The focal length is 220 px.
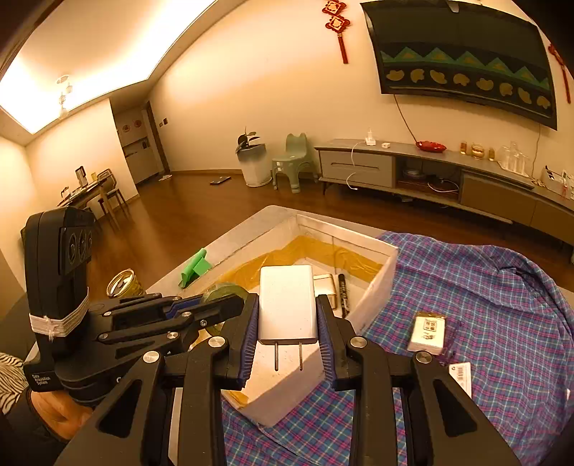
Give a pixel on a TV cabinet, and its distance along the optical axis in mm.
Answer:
[430, 168], 1354 mm

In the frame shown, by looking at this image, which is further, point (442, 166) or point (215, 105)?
point (215, 105)

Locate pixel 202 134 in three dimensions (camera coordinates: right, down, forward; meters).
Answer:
(-1.372, -1.775, 3.096)

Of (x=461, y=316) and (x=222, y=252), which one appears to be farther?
(x=222, y=252)

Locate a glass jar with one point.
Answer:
(123, 283)

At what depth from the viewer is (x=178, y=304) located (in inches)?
5.58

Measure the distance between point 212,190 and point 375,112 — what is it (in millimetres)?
2165

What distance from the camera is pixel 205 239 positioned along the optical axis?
5.629 ft

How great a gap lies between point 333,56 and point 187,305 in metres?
2.045

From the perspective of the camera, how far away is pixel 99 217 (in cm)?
315.5

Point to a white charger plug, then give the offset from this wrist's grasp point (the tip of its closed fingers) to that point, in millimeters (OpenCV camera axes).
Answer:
(287,305), offset (-1, -8, -31)

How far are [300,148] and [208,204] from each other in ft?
3.849

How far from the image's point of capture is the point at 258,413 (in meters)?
0.184

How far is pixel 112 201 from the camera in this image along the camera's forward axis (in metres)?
3.233

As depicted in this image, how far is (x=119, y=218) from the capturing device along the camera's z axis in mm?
2900

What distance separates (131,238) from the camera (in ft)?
6.876

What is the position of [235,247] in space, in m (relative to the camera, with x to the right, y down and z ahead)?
(-0.144, 0.014, 0.617)

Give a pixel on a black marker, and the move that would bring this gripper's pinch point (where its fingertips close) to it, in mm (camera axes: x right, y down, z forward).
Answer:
[342, 290], offset (103, 53, 264)

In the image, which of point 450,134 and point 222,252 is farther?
point 450,134

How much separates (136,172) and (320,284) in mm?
5566

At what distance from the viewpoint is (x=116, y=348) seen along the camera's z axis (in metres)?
0.076
